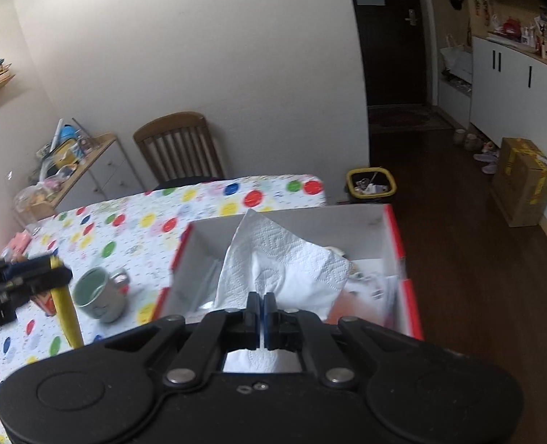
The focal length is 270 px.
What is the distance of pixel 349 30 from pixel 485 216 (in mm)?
1228

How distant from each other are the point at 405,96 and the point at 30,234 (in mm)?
3104

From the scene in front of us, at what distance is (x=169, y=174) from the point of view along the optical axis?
52.57 inches

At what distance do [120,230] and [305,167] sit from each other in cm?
96.4

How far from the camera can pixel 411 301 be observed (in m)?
0.213

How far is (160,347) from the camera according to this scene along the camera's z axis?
0.237 feet

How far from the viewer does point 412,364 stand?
0.060 meters

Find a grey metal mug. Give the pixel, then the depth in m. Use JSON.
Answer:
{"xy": [101, 294], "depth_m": 0.344}

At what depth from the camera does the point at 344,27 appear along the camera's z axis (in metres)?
0.851

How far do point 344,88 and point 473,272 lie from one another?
1028 mm

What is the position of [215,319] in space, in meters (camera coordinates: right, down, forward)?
(-0.022, 0.037, 0.096)

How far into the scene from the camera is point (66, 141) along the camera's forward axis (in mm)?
979

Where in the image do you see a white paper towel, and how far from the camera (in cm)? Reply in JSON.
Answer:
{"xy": [286, 267], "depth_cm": 16.8}

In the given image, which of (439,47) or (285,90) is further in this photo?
(439,47)

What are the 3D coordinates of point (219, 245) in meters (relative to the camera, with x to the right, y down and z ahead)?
(-0.079, 0.034, 0.386)

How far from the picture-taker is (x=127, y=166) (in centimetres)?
127.8

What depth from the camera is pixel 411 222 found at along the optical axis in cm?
131.5

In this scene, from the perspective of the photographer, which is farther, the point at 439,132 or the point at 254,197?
the point at 439,132

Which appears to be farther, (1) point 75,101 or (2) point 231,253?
(1) point 75,101

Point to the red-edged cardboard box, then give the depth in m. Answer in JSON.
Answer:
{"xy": [394, 242], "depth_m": 0.267}
